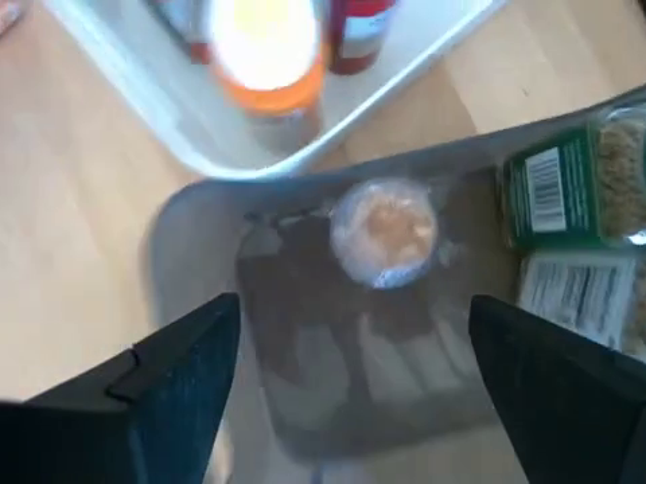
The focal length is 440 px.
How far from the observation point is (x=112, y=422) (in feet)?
0.172

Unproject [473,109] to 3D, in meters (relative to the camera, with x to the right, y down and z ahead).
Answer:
(0.072, -0.063, 0.208)

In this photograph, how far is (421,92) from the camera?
0.208 m

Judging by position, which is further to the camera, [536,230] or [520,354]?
[536,230]

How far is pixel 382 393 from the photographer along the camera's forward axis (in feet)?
0.674

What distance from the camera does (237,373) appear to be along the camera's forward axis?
206mm

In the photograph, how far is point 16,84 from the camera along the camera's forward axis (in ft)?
0.681

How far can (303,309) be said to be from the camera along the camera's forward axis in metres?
0.206

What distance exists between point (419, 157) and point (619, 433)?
0.527 ft

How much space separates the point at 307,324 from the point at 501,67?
6.05 inches

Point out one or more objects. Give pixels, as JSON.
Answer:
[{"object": "small clear jar", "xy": [386, 231]}]

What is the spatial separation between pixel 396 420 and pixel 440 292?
6.4 centimetres

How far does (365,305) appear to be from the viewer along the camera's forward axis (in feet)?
0.677

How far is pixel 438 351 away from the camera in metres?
0.206

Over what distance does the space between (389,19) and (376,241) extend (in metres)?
0.083

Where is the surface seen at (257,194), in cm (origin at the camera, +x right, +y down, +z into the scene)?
(-3.1, -2.3, 20.7)

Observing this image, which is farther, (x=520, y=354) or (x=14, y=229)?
(x=14, y=229)
